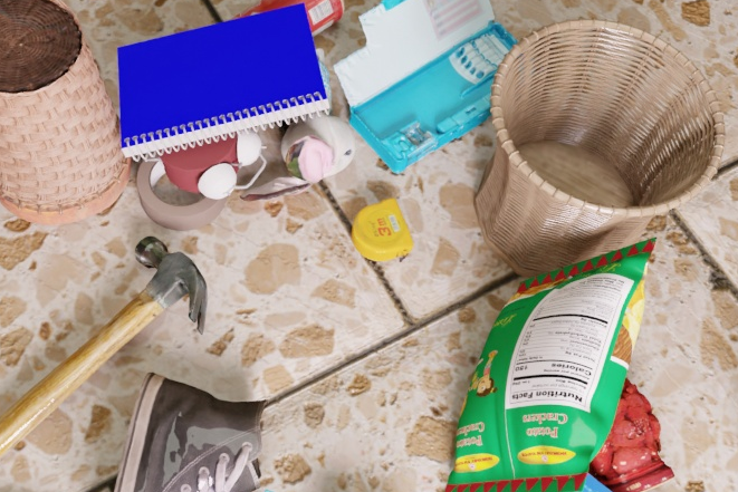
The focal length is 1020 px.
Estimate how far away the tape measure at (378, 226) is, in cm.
108.5
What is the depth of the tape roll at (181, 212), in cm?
108.8
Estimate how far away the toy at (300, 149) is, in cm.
112.1
